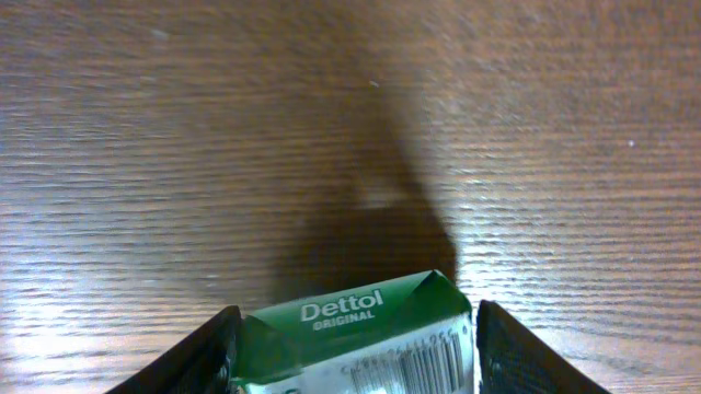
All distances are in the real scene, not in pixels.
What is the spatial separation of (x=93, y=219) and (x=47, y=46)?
0.142 feet

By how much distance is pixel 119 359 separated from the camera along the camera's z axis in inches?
4.29

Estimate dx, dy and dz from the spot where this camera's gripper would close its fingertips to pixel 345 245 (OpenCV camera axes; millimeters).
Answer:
(0, -21, 6)

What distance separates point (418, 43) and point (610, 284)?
0.10m

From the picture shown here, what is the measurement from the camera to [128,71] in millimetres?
85

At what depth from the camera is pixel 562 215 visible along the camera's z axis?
102 mm

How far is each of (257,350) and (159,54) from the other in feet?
0.24

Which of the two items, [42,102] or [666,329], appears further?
[666,329]

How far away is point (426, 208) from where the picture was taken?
9.9cm

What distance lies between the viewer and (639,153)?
0.10m

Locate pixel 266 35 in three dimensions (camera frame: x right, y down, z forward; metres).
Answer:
(-0.019, -0.038, 0.084)

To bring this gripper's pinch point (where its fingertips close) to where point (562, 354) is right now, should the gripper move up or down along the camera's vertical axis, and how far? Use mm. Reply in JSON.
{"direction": "down", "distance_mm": 18}

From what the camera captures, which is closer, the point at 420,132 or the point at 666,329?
the point at 420,132

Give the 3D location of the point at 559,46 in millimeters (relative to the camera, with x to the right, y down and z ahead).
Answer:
(53, -37, 88)

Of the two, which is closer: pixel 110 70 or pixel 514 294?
pixel 110 70

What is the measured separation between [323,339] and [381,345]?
1.3 centimetres

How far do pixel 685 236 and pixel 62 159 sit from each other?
0.18m

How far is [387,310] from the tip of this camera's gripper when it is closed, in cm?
1.7

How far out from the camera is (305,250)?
10.1 centimetres

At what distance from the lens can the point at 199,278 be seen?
102 mm

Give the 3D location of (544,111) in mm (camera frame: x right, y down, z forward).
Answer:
(52, -22, 92)

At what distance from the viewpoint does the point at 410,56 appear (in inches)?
3.42

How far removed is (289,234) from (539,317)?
3.27 inches

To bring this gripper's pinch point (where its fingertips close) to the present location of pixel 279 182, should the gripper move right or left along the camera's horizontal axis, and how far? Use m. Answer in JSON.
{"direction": "left", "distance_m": 0.018}

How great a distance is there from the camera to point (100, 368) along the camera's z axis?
0.11 metres
